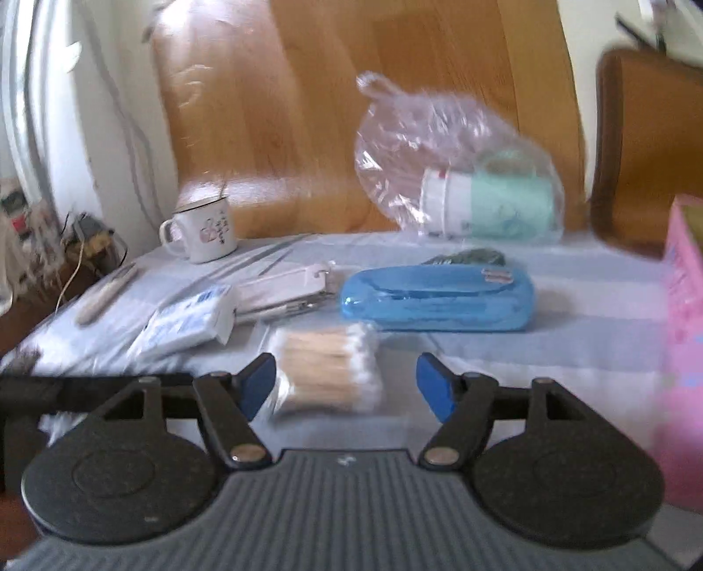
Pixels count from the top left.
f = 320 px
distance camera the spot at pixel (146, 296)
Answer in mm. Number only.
381

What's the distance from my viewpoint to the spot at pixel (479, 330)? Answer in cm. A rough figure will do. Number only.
21

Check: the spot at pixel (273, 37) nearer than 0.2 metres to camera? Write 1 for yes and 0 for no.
0

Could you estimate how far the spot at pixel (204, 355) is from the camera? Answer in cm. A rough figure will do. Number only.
24

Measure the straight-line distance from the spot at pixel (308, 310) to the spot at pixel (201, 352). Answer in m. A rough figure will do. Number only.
0.10

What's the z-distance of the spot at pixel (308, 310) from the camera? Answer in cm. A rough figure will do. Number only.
28

